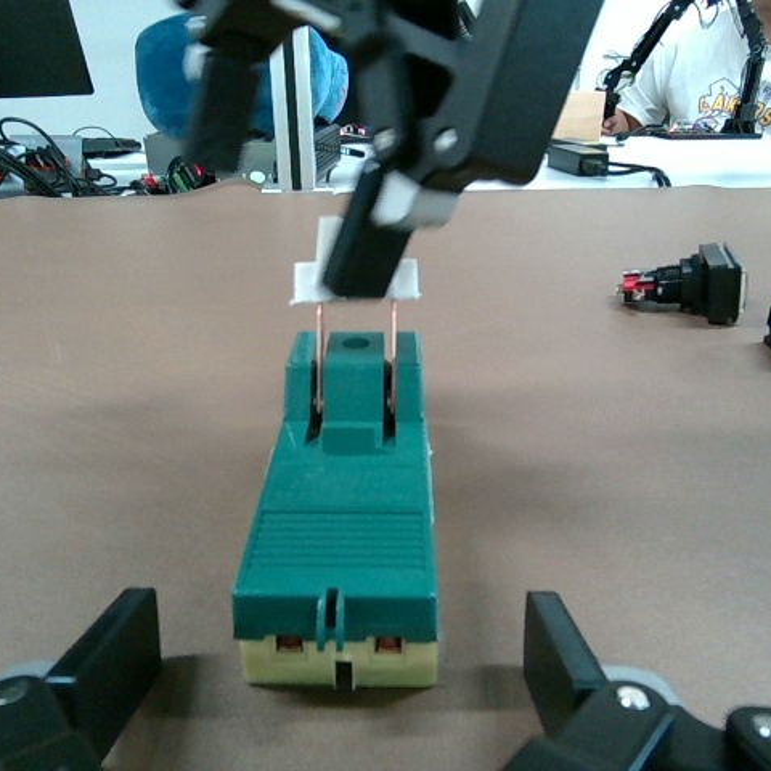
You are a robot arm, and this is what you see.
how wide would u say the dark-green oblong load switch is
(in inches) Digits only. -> 1.7
